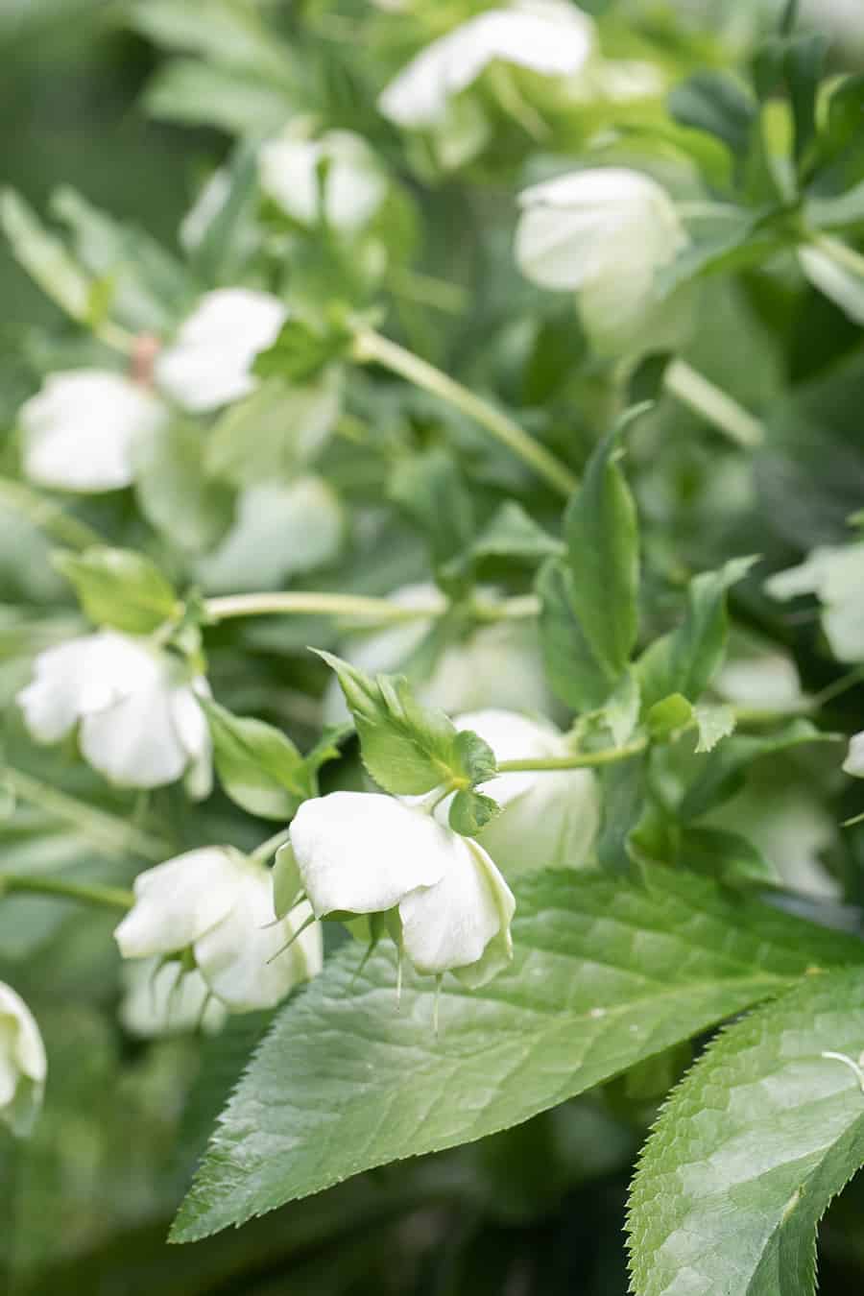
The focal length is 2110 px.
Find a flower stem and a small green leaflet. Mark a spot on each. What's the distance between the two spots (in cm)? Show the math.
Flower stem: pixel (355, 608), depth ≈ 50.9 cm
Small green leaflet: pixel (408, 735), depth ≈ 40.6 cm
Offset in the image plane ≈ 3.0 cm
Depth offset = 50.9 − 40.6 = 10.3 cm
Distance = √(offset in the image plane² + depth offset²) = √(3.0² + 10.3²) = 10.7 cm
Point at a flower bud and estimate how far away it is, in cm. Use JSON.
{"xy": [407, 880], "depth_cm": 38.7}
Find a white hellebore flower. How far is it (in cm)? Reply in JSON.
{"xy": [132, 412], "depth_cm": 55.2}
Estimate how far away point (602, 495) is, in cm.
44.7
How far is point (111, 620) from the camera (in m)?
0.485
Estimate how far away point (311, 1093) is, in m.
0.417
